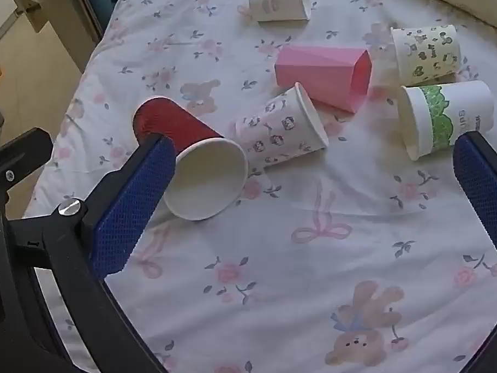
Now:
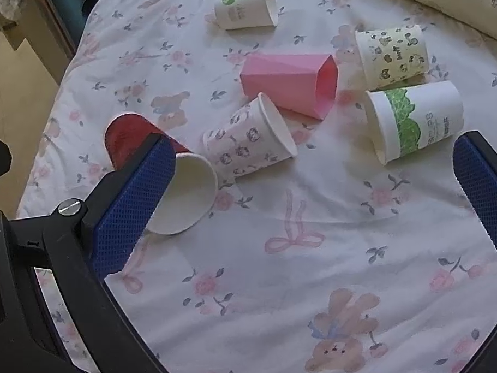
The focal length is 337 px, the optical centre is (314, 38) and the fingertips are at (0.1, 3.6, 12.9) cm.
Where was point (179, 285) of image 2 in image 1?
[200, 272]
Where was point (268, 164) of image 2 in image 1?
[301, 153]
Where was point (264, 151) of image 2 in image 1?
[298, 140]
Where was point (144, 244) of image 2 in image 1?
[167, 229]
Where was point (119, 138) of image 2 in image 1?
[147, 122]
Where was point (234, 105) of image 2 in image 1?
[265, 95]
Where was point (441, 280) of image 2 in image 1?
[464, 276]
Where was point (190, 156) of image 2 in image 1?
[222, 141]
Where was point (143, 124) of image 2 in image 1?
[172, 109]
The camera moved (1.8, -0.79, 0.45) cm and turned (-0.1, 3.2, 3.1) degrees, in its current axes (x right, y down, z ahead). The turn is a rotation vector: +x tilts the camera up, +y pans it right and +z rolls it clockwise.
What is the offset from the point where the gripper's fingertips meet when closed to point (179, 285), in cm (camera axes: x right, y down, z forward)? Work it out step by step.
Match in image 1: (200, 272)
Lens distortion: too large to triangulate
Depth by eye ≈ 21.3 cm
Right of the camera ≈ -11.6 cm
Down from the camera ≈ 21.1 cm
Offset = (right, down, depth) - fingertips = (-11.6, 21.1, 21.3) - (0.1, 3.6, 12.9) = (-11.7, 17.5, 8.4) cm
Is that point where the fingertips would close? no
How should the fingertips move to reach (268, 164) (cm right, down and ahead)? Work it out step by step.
Match in image 1: (301, 153)
Lens distortion: too large to triangulate
Depth by eye ≈ 28.6 cm
Right of the camera ≈ -4.2 cm
Down from the camera ≈ 11.3 cm
Offset = (right, down, depth) - fingertips = (-4.2, 11.3, 28.6) - (0.1, 3.6, 12.9) = (-4.3, 7.7, 15.7) cm
Is that point where the fingertips would close? no
